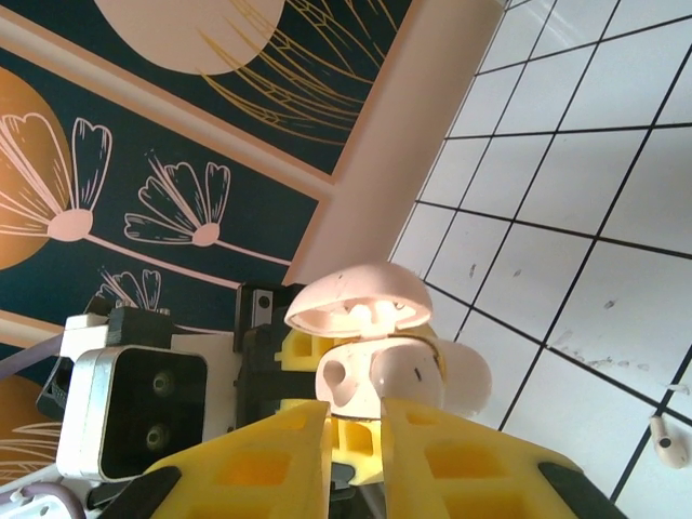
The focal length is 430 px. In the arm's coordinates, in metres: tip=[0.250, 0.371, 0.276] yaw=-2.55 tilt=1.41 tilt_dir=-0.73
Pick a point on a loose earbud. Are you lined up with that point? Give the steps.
Loose earbud: at (671, 442)
Spot straight below the gripper: right of the picture
Gap right in the picture ≈ -0.033 m
Gap up in the picture ≈ 0.069 m
Picture right, in the arm's axes = (cos(yaw), sin(yaw)) = (cos(-2.55), sin(-2.55)) = (-0.830, -0.558)
Picture up, in the arm's axes = (-sin(yaw), cos(yaw)) = (0.558, -0.830)
Move = gap right × picture right + gap up × picture up = -0.033 × (-0.830, -0.558) + 0.069 × (0.558, -0.830) = (0.066, -0.039) m
New position = tip + move = (0.250, 0.371) + (0.066, -0.039) = (0.316, 0.332) m
Length of the move = √(0.066² + (-0.039)²) = 0.077 m
Lined up (within 0.02 m)? 0.077 ≥ 0.02, so no
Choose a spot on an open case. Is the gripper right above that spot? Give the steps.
Open case: at (378, 357)
Spot straight below the gripper: right of the picture
Gap right in the picture ≈ -0.005 m
Gap up in the picture ≈ 0.024 m
Picture right, in the arm's axes = (cos(yaw), sin(yaw)) = (cos(-2.55), sin(-2.55)) = (-0.830, -0.558)
Picture up, in the arm's axes = (-sin(yaw), cos(yaw)) = (0.558, -0.830)
Move = gap right × picture right + gap up × picture up = -0.005 × (-0.830, -0.558) + 0.024 × (0.558, -0.830) = (0.018, -0.017) m
New position = tip + move = (0.250, 0.371) + (0.018, -0.017) = (0.268, 0.354) m
Length of the move = √(0.018² + (-0.017)²) = 0.025 m
Lined up (within 0.02 m)? 0.025 ≥ 0.02, so no
